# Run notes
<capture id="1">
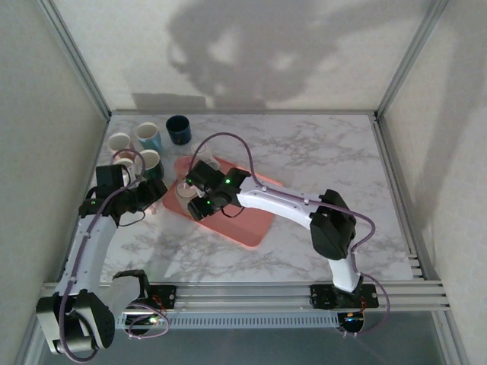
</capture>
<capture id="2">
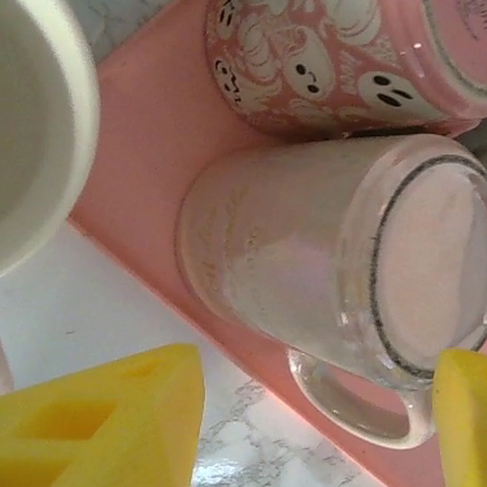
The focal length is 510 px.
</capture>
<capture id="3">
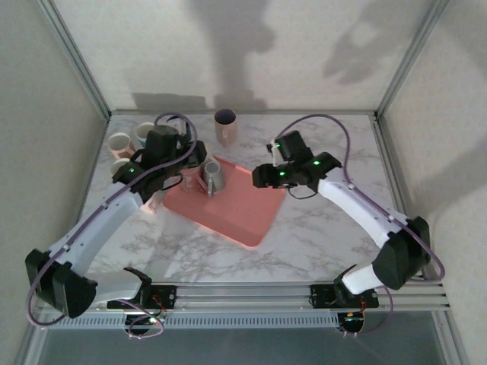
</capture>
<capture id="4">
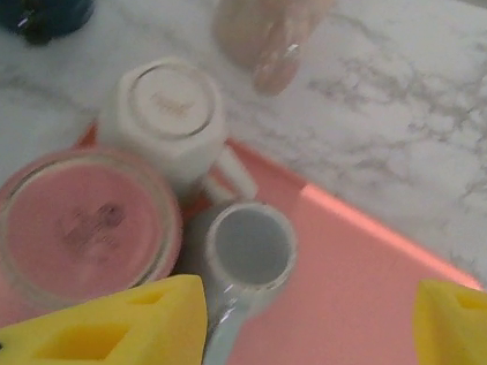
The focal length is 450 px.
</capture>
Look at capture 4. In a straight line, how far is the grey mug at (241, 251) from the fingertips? 16.1 cm
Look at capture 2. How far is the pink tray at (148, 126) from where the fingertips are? 15.7 cm
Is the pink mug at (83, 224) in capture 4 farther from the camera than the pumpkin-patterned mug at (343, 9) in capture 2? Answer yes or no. Yes
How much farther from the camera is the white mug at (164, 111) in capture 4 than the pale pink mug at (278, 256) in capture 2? 8.2 cm
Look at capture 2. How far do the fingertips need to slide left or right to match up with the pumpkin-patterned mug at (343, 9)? 0.6 cm to the right
